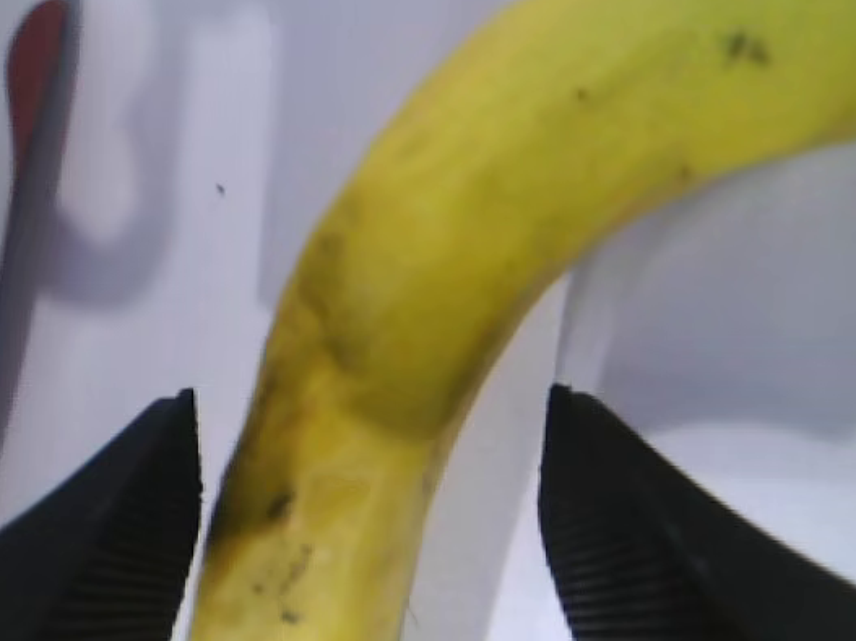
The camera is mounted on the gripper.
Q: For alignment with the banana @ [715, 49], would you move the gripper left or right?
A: right
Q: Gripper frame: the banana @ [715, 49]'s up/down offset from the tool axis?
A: 6.0 cm up
